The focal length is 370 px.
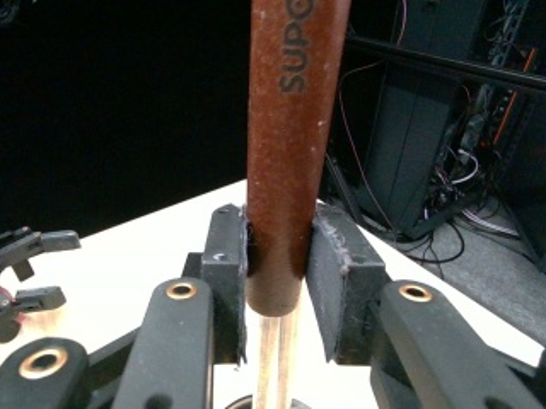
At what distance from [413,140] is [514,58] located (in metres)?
0.523

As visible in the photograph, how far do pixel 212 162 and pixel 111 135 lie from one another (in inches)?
15.15

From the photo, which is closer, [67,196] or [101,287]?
[101,287]

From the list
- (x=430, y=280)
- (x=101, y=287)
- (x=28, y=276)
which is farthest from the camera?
(x=430, y=280)

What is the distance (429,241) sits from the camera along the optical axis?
5.305 ft

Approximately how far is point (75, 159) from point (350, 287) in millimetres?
1104

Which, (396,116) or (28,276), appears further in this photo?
(396,116)

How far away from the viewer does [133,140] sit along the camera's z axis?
1093mm

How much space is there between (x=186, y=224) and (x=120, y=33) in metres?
0.659

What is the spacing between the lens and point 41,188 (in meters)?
0.978

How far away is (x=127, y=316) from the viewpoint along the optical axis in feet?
1.443

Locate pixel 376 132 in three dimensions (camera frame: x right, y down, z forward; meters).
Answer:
(0.390, -0.277, 1.453)

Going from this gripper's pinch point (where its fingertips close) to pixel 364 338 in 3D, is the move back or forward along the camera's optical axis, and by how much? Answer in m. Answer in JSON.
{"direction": "back", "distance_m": 0.035}

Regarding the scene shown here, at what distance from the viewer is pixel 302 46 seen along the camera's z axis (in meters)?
0.070

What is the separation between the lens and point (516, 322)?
4.246ft

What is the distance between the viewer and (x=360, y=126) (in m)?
1.491

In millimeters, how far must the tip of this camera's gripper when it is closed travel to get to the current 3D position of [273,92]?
48

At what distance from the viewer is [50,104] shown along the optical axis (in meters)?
0.905

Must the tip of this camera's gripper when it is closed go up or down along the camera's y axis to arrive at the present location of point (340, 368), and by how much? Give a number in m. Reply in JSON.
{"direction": "down", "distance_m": 0.168}

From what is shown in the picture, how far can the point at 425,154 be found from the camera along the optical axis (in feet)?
4.367

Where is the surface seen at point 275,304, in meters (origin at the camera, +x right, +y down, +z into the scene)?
(0.001, 0.028, 0.105)

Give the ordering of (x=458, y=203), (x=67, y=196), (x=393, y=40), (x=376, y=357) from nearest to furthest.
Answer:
1. (x=376, y=357)
2. (x=67, y=196)
3. (x=393, y=40)
4. (x=458, y=203)

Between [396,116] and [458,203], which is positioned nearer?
[396,116]

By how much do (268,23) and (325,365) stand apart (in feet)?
1.296

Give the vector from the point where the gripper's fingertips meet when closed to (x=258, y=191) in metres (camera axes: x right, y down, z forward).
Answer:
(-0.002, -0.009, -0.025)

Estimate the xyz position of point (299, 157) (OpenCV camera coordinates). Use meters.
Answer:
(0.006, -0.010, 0.082)

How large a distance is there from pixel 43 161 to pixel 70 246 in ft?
2.270
